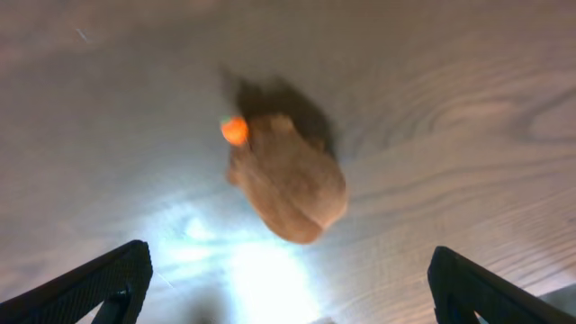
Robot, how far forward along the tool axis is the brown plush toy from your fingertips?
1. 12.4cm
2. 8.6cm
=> 1
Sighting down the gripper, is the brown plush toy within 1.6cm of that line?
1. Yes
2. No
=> 2
